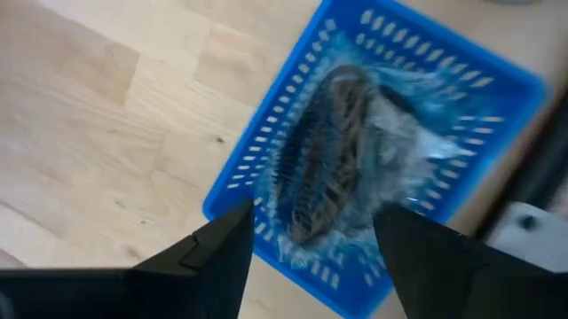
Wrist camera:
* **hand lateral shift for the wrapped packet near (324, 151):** Right: 13 millimeters
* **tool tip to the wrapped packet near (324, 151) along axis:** 79 millimeters
